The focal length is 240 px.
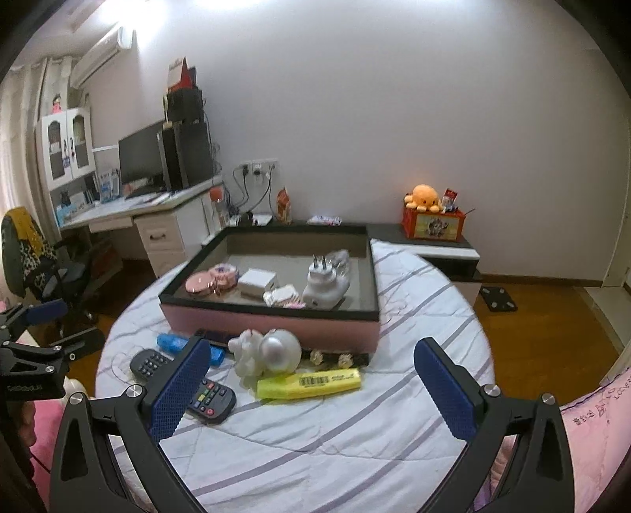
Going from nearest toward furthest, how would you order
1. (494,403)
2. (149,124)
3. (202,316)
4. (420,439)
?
(494,403)
(420,439)
(202,316)
(149,124)

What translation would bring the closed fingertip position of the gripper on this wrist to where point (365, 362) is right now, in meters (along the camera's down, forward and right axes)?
(0.058, 0.104, 0.056)

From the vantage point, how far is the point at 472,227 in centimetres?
128.2

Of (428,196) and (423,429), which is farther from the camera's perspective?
(428,196)

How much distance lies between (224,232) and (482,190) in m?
1.46

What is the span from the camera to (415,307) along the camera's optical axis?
1.014ft

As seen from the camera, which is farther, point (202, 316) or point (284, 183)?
point (284, 183)

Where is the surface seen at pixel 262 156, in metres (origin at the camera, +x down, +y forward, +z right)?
(-0.656, 1.279, -0.279)

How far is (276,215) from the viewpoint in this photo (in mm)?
1456

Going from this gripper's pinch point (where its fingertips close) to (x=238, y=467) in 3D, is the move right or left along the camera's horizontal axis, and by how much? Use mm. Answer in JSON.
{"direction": "left", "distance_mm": 61}

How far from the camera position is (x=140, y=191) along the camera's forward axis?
1307 millimetres

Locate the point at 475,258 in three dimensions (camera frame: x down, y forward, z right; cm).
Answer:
(-5.8, 100.6, 81.6)

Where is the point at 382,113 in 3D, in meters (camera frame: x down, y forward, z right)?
(-0.828, 1.053, 0.380)

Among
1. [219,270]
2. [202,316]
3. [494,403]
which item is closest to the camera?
[494,403]

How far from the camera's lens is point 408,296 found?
329 millimetres

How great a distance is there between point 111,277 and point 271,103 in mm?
2078

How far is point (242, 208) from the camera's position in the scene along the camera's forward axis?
4.785 ft

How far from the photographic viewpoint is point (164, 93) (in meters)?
1.08

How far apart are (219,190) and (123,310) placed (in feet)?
3.85

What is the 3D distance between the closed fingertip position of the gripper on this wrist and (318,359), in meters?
0.12

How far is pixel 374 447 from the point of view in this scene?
0.523 feet

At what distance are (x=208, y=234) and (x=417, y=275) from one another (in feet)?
3.89

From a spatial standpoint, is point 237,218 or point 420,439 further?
point 237,218

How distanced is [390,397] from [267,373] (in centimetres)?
12.4

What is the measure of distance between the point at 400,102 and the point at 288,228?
1.11 m

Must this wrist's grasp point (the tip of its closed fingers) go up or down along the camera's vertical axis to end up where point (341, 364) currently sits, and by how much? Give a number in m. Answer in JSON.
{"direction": "down", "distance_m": 0.058}

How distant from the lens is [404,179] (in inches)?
48.27
